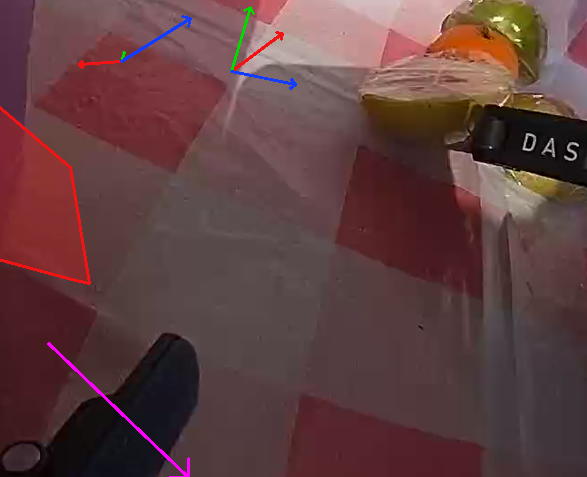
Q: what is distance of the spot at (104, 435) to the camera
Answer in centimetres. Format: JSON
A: {"value_cm": 8.2}
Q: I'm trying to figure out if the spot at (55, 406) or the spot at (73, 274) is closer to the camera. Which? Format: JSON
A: {"value": "spot at (55, 406)"}
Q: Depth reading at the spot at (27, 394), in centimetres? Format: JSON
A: {"value_cm": 11.9}
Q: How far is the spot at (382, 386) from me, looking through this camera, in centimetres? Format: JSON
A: {"value_cm": 15.4}
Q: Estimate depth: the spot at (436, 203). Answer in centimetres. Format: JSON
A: {"value_cm": 21.3}
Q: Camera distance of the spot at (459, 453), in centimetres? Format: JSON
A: {"value_cm": 14.7}
